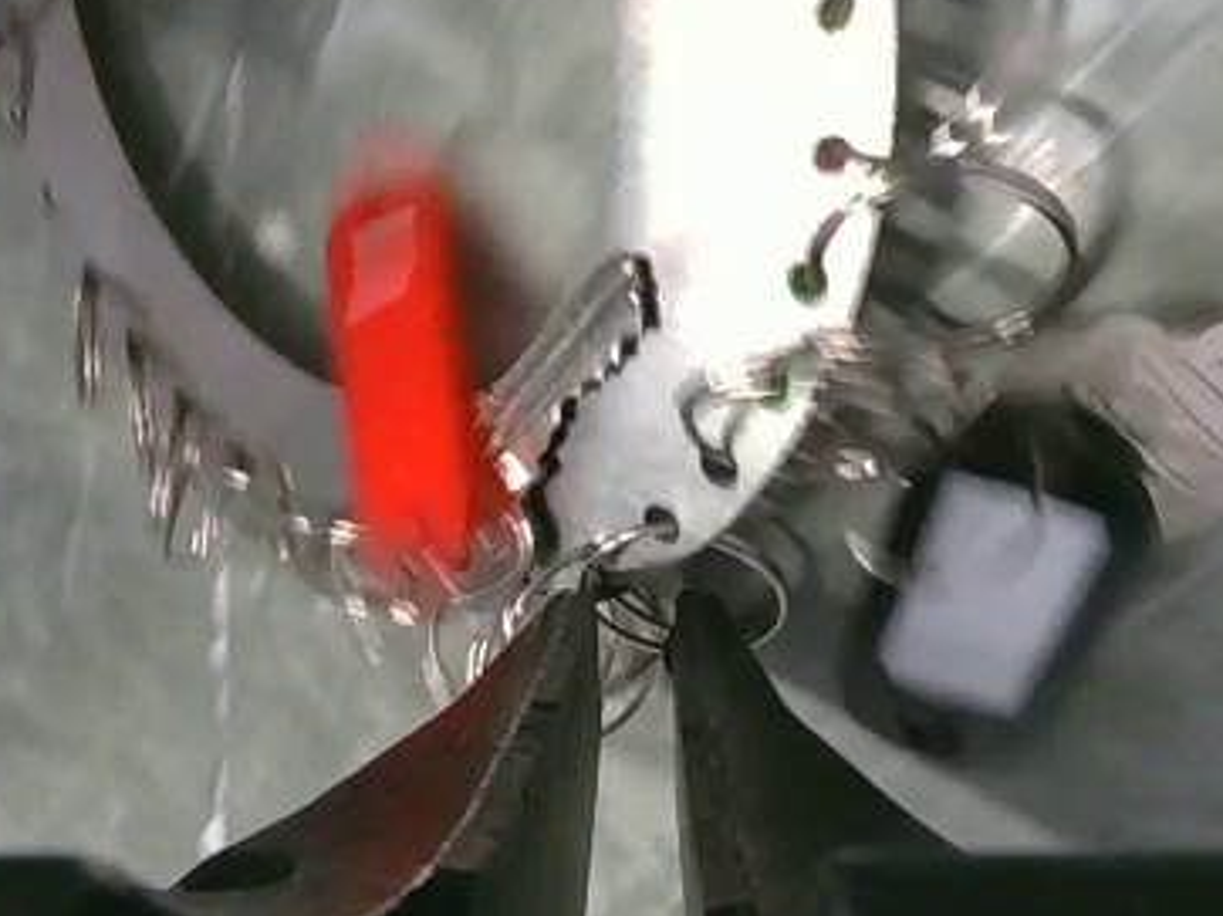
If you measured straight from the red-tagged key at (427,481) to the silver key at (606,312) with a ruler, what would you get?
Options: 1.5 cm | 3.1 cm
3.1 cm
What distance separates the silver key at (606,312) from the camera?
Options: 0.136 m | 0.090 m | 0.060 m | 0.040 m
0.136 m
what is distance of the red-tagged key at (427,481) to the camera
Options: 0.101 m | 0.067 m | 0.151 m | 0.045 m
0.151 m
